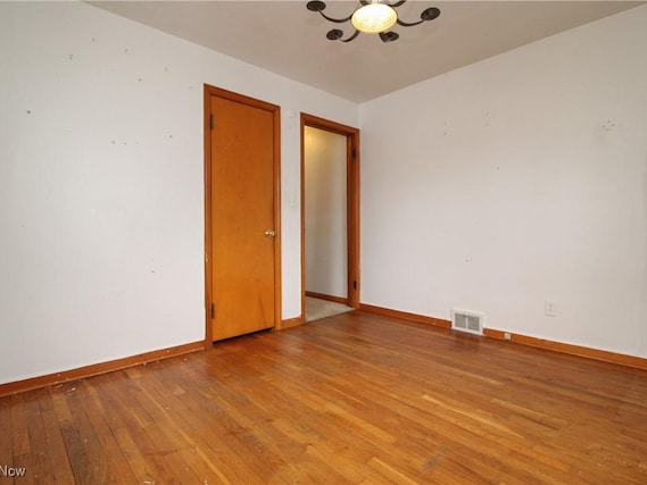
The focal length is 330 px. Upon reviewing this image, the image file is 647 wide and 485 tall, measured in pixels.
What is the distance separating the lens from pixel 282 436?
1.59 m

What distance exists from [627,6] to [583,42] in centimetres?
28

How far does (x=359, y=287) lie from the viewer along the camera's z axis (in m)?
4.16

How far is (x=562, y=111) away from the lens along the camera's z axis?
8.53 feet

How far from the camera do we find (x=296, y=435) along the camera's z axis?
159 centimetres

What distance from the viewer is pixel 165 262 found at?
102 inches

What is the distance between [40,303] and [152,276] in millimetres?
661

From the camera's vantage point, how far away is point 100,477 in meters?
1.33

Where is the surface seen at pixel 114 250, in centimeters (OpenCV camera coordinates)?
(-147, 6, 235)

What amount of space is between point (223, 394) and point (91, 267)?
125 cm

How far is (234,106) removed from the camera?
3.00 meters

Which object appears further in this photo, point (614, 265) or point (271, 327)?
point (271, 327)

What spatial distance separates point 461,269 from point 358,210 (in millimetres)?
1445

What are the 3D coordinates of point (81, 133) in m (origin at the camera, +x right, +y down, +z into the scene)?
(-1.60, -0.72, 2.22)

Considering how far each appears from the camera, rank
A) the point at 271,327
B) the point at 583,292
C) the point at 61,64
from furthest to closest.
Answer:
the point at 271,327
the point at 583,292
the point at 61,64

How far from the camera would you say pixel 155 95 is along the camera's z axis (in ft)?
8.28

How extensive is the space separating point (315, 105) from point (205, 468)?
131 inches

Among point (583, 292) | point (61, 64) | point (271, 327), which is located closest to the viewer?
point (61, 64)

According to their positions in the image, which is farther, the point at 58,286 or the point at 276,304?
the point at 276,304

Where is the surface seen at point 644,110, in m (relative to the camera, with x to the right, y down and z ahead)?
(2.20, -0.91, 2.27)

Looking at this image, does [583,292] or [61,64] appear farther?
[583,292]

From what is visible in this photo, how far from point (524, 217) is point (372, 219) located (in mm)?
1639

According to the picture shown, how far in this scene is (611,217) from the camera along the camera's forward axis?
94.4 inches
